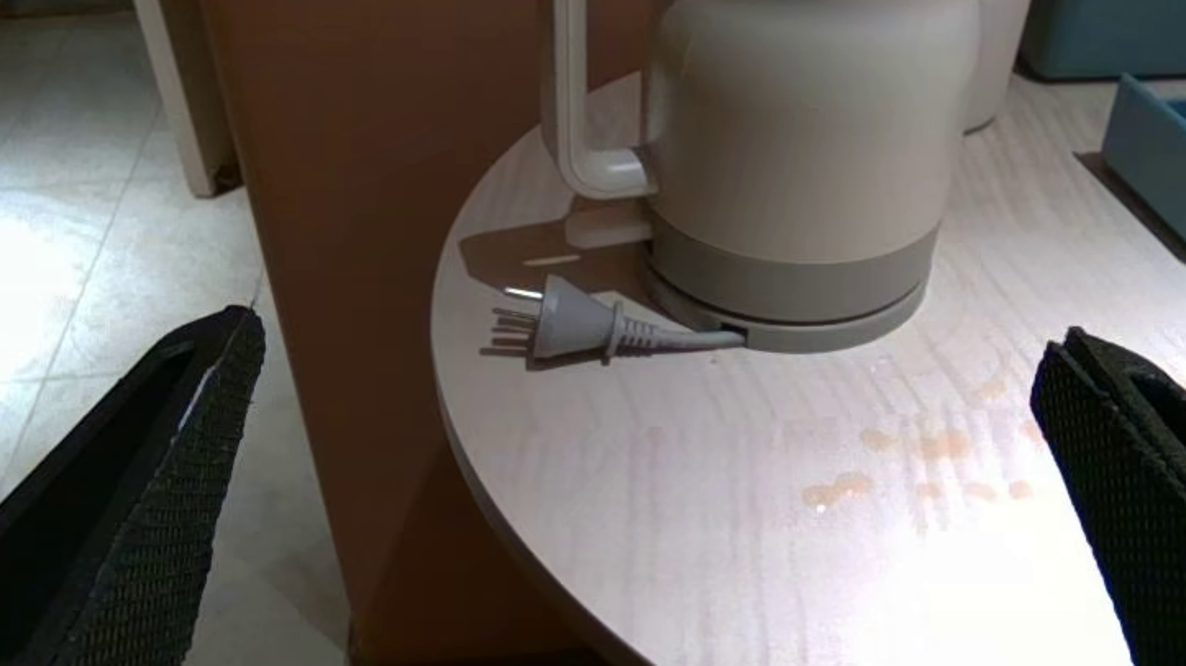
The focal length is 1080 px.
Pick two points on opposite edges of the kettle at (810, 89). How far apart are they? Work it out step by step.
Actual size ≈ 17.6 cm
Endpoints: (543, 55), (964, 110)
Size in pixels = √((964 − 543)² + (110 − 55)²) = 425 px
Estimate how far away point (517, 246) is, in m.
0.547
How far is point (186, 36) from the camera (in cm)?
189.1
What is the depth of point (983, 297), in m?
0.523
